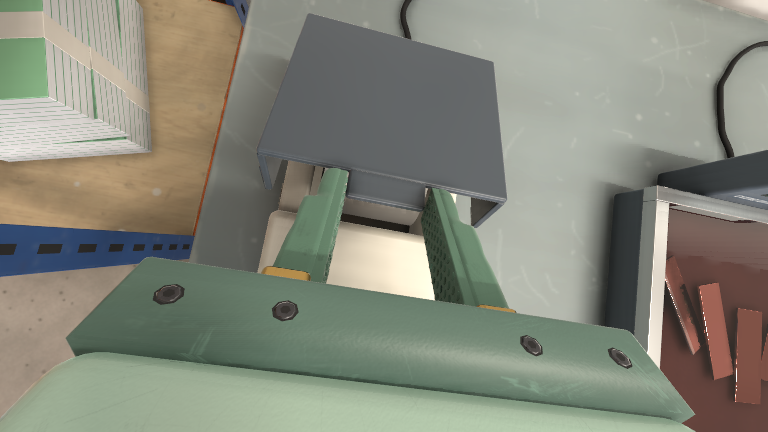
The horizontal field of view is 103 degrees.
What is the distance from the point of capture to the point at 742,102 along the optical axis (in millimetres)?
389

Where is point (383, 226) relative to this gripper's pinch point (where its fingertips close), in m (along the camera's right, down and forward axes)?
(-0.001, 0.020, 0.142)

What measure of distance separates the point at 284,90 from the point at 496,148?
0.406 feet

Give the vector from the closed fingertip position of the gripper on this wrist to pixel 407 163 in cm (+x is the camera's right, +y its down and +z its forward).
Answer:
(1.1, -1.8, 0.8)

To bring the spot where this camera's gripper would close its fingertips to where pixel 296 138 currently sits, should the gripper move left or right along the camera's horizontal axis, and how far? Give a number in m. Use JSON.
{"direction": "left", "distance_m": 0.045}

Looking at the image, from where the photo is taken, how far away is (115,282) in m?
0.937

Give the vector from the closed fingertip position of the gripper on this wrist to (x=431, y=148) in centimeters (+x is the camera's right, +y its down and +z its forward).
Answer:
(2.5, -2.7, 1.6)

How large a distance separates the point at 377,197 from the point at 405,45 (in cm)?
12.0

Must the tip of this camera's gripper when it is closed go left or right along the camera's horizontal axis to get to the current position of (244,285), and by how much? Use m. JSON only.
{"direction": "left", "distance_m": 0.029}

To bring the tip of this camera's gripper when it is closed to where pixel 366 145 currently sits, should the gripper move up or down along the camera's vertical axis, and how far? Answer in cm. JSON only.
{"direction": "up", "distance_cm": 2.7}

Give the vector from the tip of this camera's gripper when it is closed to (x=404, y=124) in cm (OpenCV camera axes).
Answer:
(1.1, -4.2, 2.0)

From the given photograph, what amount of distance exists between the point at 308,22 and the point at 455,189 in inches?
5.64

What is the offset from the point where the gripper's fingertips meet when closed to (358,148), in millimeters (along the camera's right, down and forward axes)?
(-14, -25, 6)

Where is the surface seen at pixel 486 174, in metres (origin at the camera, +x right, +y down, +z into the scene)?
(0.056, -0.023, 0.168)

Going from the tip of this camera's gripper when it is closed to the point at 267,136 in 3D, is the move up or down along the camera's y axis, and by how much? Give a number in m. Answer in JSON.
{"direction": "up", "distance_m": 0.029}

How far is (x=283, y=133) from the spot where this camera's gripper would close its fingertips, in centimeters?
6.0

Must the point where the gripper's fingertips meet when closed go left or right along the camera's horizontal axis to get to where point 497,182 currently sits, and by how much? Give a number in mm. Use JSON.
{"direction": "right", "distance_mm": 61}

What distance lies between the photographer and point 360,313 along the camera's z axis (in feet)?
0.200

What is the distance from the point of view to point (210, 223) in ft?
0.928

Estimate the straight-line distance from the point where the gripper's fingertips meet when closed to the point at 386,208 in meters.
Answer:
0.078
